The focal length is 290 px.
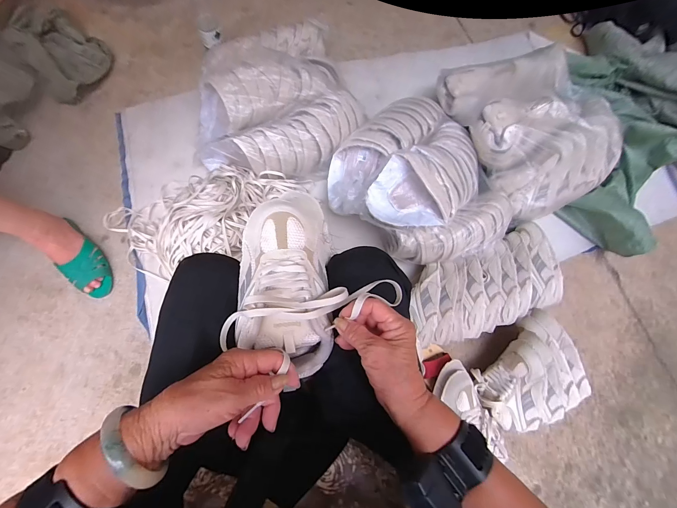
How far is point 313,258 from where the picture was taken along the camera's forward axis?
37.2cm

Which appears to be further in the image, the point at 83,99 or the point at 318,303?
the point at 83,99

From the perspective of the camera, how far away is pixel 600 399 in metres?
0.793

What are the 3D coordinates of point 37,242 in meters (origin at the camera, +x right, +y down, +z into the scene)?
(-0.693, -0.026, 0.666)

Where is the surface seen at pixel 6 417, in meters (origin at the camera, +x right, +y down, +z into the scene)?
(-0.793, 0.390, 0.690)

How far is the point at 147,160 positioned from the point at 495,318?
3.342 feet

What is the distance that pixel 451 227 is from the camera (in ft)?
2.155

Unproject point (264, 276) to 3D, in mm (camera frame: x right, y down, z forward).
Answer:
(-87, 26, 339)

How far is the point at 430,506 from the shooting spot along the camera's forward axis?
0.212m

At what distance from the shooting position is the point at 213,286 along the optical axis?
37.5 cm

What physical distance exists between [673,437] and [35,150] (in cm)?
193.9

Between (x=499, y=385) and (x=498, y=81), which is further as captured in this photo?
(x=498, y=81)

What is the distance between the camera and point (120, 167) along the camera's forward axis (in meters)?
0.825

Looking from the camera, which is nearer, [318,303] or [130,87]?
[318,303]

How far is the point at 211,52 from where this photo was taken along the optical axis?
2.362 feet

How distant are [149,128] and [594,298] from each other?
4.646 feet

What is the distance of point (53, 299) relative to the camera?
736mm

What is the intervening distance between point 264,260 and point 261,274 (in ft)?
0.068

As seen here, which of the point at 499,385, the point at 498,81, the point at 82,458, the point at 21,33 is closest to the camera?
the point at 82,458

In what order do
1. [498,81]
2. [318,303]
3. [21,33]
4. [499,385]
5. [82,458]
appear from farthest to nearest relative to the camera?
[21,33], [498,81], [499,385], [318,303], [82,458]

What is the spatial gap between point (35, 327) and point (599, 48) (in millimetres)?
1938

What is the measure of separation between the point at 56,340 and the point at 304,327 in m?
0.784

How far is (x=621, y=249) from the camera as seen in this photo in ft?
2.598
